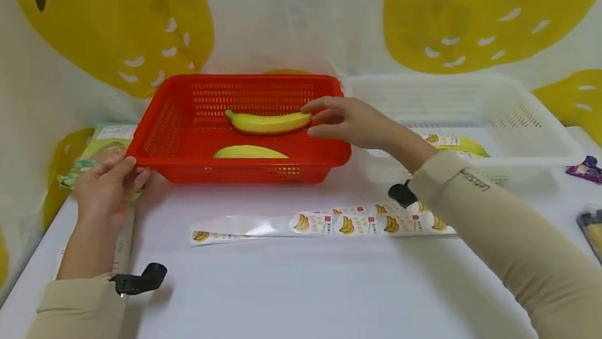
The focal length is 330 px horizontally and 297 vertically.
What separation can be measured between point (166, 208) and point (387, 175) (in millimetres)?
384

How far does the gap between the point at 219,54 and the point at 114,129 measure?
260 mm

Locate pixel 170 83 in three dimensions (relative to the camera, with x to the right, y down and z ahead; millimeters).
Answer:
(-259, -188, 633)

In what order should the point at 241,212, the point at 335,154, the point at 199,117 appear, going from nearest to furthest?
the point at 241,212 → the point at 335,154 → the point at 199,117

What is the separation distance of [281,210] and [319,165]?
11.3cm

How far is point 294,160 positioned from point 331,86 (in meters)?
0.18

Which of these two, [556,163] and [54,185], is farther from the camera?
[556,163]

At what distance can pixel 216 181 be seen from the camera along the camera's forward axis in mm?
575

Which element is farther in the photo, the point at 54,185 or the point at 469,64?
the point at 469,64

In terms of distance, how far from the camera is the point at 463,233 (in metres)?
0.34

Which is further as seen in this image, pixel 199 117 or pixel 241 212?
pixel 199 117

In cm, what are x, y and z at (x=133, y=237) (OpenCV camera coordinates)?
(-26.4, 11.8, 51.9)

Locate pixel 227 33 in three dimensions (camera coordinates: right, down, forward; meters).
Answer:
(-0.134, -0.272, 0.578)

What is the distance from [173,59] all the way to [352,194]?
0.44m

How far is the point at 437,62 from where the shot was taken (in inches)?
25.03

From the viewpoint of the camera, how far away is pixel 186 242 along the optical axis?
0.51 m

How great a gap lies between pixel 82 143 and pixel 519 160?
2.756ft

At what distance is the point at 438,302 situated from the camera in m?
0.43

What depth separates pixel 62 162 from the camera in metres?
0.59

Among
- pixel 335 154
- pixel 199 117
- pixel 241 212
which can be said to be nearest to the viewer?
pixel 241 212

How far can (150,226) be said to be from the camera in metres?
0.53

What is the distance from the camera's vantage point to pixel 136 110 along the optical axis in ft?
2.17

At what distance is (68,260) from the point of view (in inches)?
14.82
